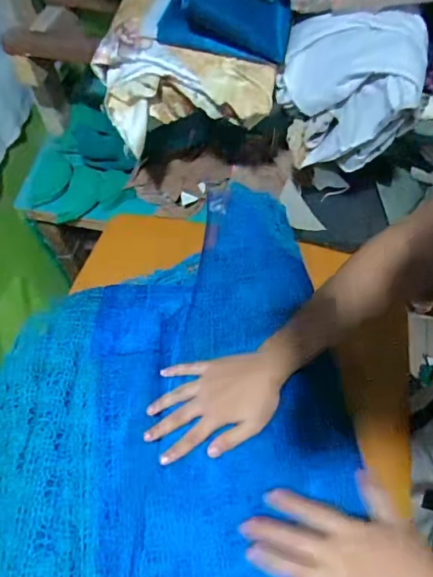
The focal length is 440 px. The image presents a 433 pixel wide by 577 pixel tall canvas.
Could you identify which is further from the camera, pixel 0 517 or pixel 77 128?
pixel 77 128

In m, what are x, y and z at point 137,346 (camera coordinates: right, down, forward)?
(-0.099, 0.072, 0.561)

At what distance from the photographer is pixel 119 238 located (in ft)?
2.275

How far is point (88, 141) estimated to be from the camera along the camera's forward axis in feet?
2.897

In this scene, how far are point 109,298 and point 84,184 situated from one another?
13.84 inches

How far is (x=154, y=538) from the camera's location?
41.9cm

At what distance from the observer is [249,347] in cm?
51.5

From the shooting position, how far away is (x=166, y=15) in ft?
1.867

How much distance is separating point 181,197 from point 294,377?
45.8 centimetres

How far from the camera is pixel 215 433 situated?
0.469m

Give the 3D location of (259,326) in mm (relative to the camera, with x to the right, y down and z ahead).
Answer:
(51, 45, 524)

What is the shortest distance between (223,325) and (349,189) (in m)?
0.475

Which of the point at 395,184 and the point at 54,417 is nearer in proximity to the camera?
the point at 54,417

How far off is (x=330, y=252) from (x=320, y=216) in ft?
0.566

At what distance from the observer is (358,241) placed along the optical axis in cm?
80.1

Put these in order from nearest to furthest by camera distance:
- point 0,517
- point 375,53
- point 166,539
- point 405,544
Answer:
point 405,544 < point 166,539 < point 0,517 < point 375,53

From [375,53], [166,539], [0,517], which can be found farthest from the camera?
[375,53]

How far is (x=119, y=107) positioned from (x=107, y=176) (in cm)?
24.4

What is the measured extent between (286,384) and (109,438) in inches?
7.96

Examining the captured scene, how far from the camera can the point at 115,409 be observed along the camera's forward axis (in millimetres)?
509

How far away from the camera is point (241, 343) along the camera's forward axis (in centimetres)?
51.7

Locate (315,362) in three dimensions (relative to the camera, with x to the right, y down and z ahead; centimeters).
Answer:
(10.5, 7.9, 46.7)

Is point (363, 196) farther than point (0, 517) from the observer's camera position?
Yes
